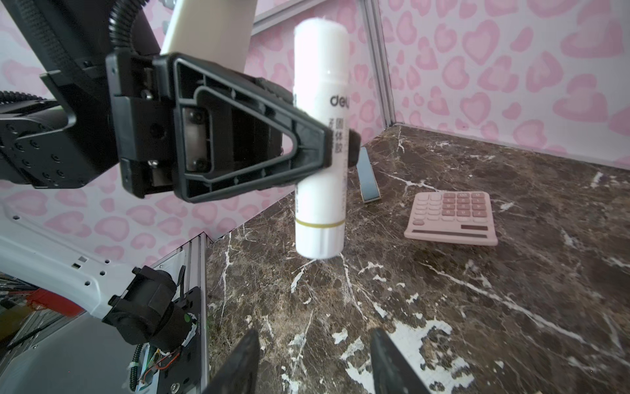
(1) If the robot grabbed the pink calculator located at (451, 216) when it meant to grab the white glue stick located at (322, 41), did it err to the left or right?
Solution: right
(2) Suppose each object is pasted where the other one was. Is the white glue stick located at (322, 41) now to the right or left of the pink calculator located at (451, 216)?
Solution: right
